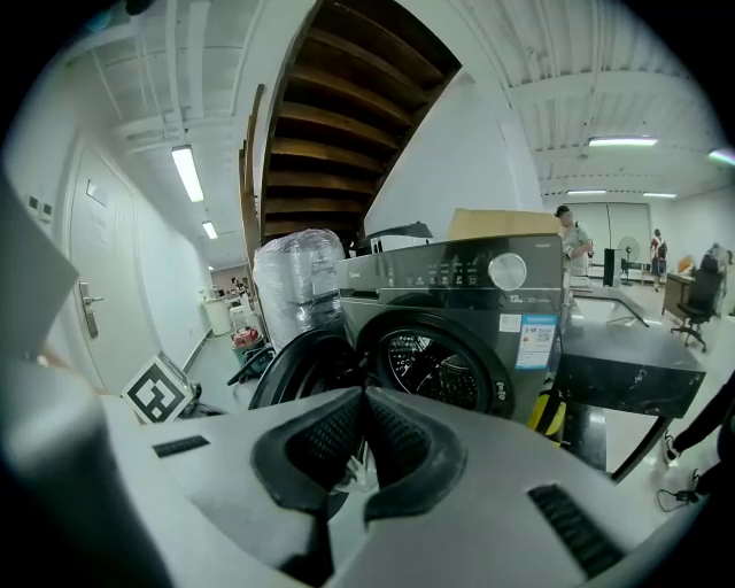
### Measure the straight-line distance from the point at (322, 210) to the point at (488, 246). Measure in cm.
~173.8 cm

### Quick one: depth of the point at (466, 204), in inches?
That's 47.3 in.

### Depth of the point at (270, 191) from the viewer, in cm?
I'd estimate 121.1 cm.

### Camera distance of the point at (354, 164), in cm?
About 135.0 cm from the camera.

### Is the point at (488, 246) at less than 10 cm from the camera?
Nope

